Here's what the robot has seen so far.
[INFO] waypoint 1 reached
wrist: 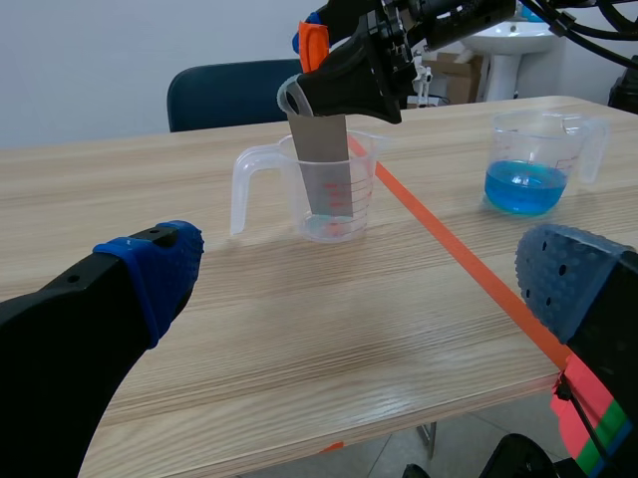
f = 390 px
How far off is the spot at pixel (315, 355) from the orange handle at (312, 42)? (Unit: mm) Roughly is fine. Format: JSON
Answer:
{"result_mm": 250}
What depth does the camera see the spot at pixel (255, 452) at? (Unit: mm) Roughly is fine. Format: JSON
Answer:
{"result_mm": 205}
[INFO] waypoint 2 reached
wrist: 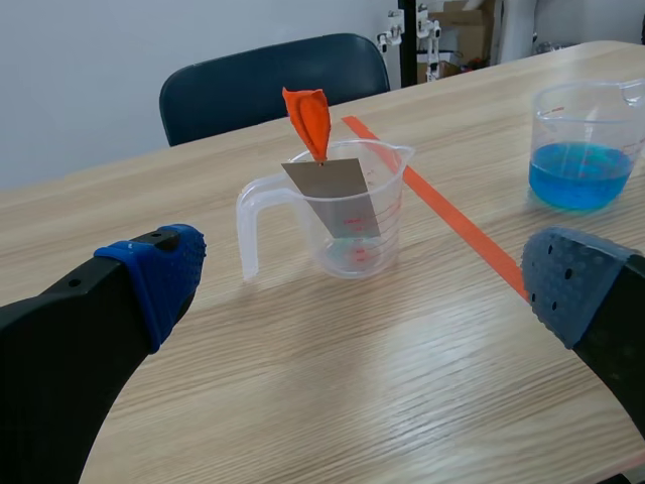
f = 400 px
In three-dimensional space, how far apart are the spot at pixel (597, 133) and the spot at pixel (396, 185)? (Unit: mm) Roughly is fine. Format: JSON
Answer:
{"result_mm": 167}
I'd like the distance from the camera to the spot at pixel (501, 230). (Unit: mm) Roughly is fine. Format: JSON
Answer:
{"result_mm": 346}
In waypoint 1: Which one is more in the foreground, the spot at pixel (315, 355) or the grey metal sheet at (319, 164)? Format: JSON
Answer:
{"result": "spot at pixel (315, 355)"}
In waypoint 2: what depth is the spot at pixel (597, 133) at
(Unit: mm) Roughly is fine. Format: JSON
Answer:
{"result_mm": 298}
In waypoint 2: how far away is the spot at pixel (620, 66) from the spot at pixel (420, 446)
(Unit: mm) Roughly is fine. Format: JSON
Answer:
{"result_mm": 702}
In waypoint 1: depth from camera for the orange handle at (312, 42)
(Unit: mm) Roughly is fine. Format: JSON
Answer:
{"result_mm": 324}
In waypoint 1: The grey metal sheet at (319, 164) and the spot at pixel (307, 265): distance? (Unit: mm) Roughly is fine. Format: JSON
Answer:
{"result_mm": 90}
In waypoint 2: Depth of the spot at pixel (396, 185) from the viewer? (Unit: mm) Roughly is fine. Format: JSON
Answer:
{"result_mm": 270}
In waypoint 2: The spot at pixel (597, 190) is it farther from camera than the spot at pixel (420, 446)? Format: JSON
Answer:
{"result": true}
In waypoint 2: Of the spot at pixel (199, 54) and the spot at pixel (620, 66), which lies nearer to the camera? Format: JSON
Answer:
{"result": "spot at pixel (620, 66)"}
